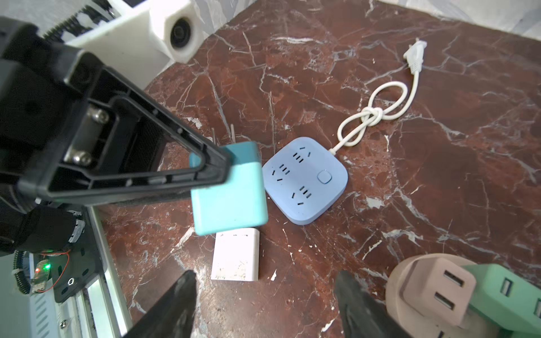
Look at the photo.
Suppose this photo were printed on window glass so it reads correctly from indoors. Seen from outdoors, is the plug @ (414, 53) to the right or left of the light-blue square socket block @ (230, 204)?
left
If sunlight bounced off a mirror at the plug @ (414, 53) and landed on the light-blue square socket block @ (230, 204), which way in the frame would the reflected light travel, left or right?
left
If this image loads line by line from the top down, which of the plug @ (414, 53) or the light-blue square socket block @ (230, 204) appears on screen first?
the plug
Scanning the photo from top to bottom, which of the plug @ (414, 53) or the light-blue square socket block @ (230, 204) would you reach last?
the light-blue square socket block
